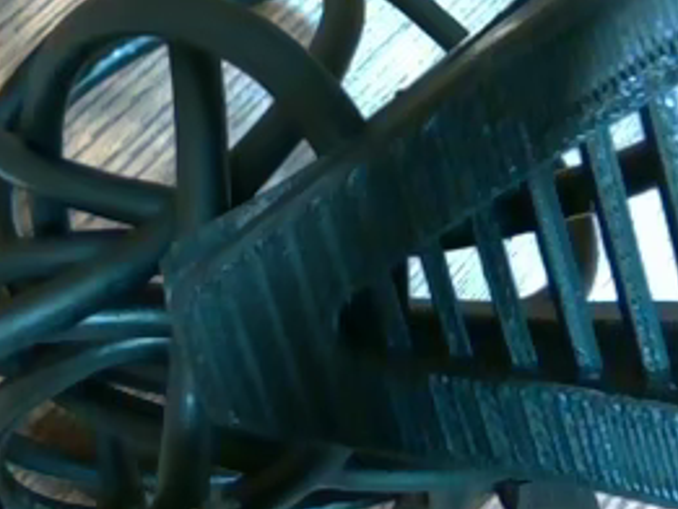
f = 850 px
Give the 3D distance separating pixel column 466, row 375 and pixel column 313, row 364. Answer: 14 mm
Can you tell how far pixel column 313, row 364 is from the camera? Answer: 80 mm
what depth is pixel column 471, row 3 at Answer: 210 mm
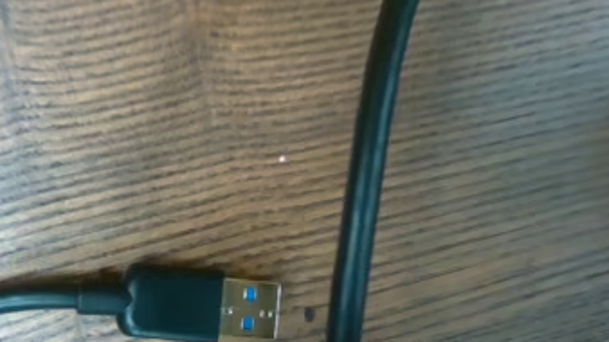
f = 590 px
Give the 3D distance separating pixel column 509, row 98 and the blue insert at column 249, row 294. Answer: 74 mm
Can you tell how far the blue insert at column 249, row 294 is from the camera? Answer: 126 mm
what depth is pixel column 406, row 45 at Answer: 128 mm
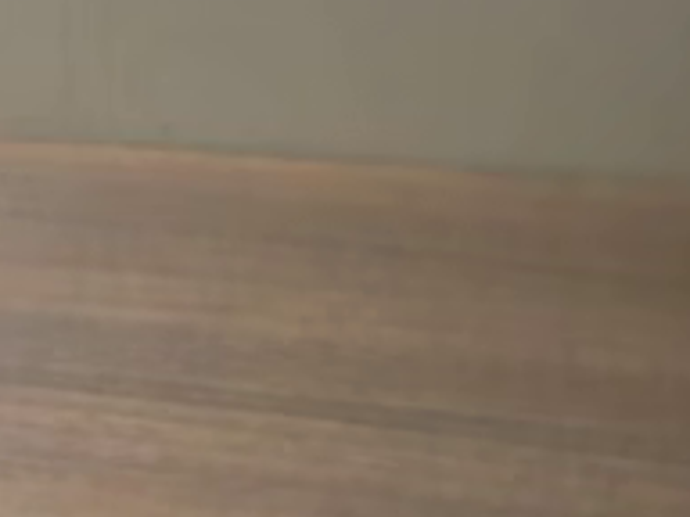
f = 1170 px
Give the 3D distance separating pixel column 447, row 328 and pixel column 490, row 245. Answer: 76 mm
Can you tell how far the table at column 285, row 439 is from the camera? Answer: 420 mm
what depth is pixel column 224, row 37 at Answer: 617 mm
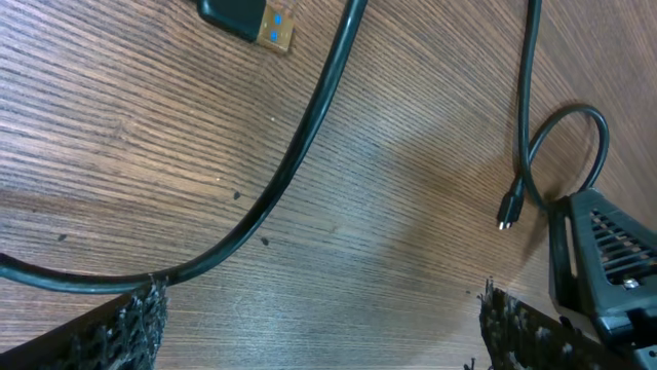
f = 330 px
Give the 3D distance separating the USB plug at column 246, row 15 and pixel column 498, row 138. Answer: 166 mm
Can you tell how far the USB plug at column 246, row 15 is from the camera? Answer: 111 mm
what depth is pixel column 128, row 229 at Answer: 126 mm
